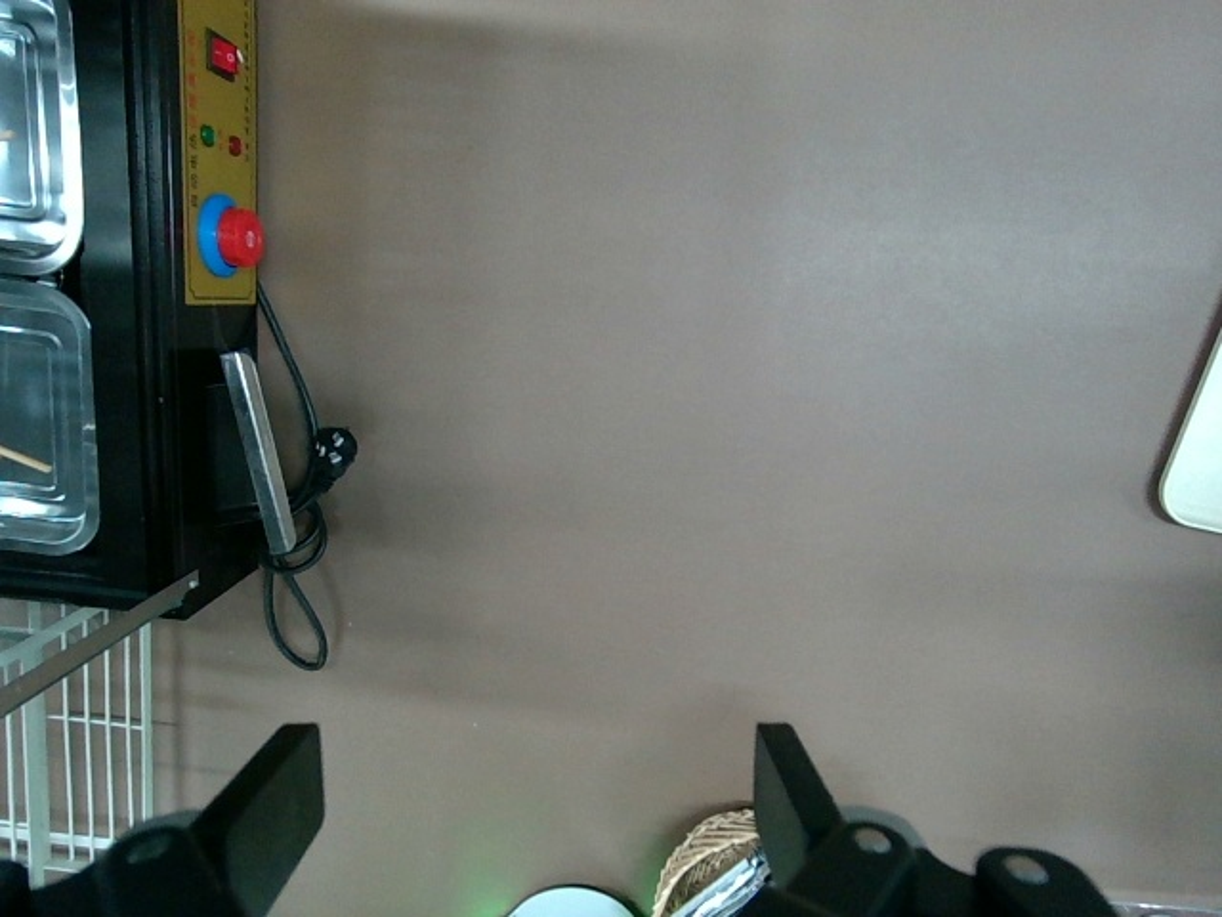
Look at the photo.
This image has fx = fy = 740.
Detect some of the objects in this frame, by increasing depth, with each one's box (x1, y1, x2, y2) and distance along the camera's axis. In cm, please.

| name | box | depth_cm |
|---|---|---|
| clear plastic container | [0, 279, 99, 556] | 47.9 |
| woven wicker basket | [651, 808, 758, 917] | 64.4 |
| white wire rack | [0, 600, 155, 885] | 70.5 |

